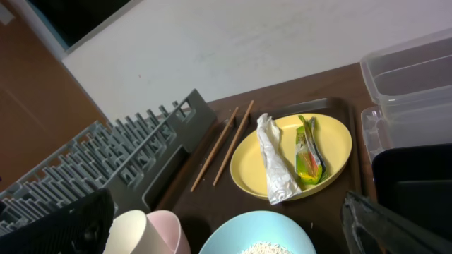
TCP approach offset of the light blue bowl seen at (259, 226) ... 4.1 inches
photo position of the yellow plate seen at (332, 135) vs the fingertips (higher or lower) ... higher
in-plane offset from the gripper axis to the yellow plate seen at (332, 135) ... right 6.3 inches; down 3.3 inches
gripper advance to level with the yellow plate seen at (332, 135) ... 9.2 inches
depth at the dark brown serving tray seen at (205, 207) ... 14.0 inches
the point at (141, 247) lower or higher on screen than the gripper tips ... lower
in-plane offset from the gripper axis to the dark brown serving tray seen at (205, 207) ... left 1.2 inches; down 7.6 inches
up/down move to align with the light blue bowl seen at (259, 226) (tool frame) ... down 5.0 inches
